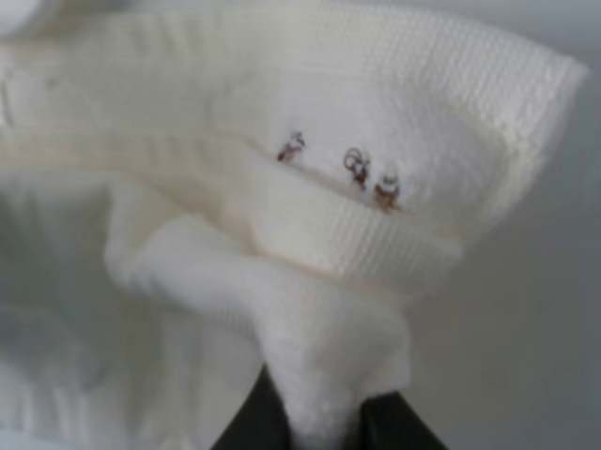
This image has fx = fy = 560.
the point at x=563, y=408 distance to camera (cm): 14.7
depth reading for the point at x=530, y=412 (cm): 15.0
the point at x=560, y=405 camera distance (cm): 14.7
